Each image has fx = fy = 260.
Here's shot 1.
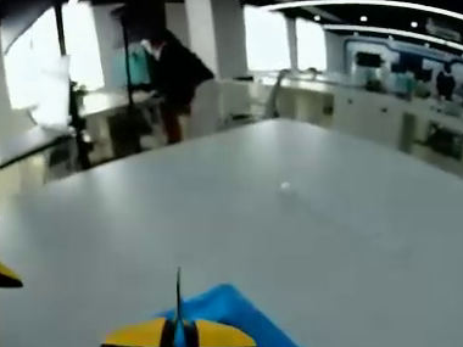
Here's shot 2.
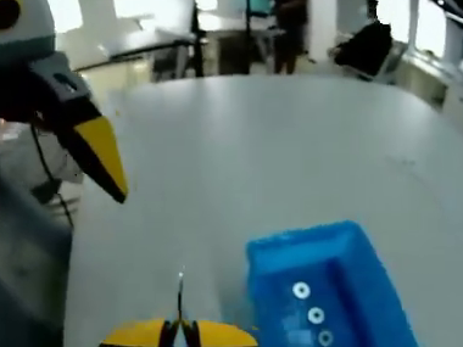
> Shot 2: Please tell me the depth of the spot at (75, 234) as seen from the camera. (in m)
0.26 metres
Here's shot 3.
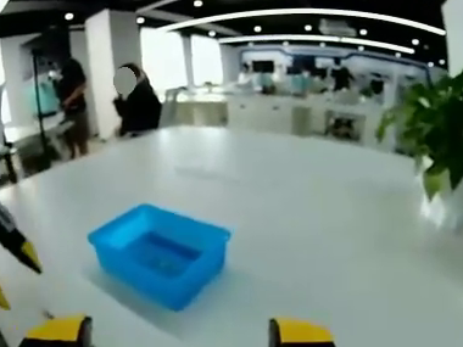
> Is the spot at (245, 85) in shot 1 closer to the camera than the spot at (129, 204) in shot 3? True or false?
false
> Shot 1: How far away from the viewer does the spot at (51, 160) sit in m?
1.80 metres
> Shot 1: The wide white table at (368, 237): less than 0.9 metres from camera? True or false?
true
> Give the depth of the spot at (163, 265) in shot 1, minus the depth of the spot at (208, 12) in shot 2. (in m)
-3.01 metres
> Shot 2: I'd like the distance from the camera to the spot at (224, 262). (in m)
0.26 metres
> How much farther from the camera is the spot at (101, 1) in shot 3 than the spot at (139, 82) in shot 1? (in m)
1.25 metres
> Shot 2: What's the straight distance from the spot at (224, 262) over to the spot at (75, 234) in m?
0.18 metres
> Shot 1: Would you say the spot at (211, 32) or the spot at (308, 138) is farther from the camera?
the spot at (211, 32)
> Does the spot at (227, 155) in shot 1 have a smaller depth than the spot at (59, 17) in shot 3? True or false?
true
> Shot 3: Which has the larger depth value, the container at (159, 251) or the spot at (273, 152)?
the spot at (273, 152)
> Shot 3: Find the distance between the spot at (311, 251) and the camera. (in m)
0.38 metres
